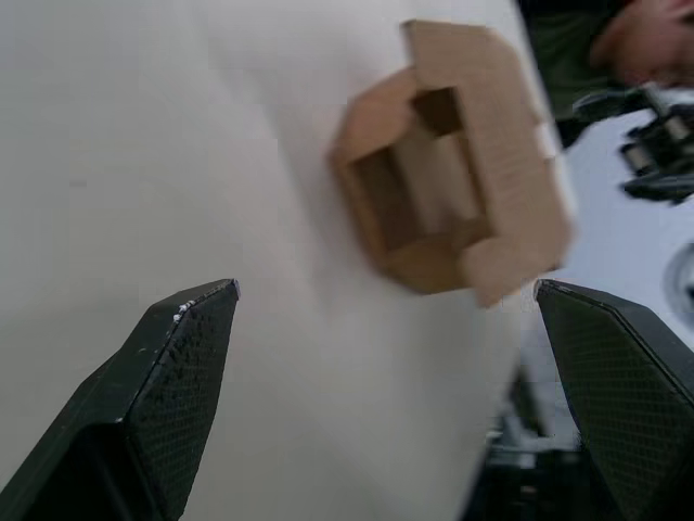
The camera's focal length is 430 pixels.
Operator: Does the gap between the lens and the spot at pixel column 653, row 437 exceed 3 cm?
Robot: yes
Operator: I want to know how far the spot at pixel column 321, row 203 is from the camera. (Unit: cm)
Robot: 19 cm
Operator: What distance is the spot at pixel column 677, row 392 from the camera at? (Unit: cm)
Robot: 6 cm
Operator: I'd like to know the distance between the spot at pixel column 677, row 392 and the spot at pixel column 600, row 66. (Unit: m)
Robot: 1.02 m
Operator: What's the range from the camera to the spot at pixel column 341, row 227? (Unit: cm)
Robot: 20 cm
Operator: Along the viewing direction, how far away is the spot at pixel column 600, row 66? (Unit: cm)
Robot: 87 cm
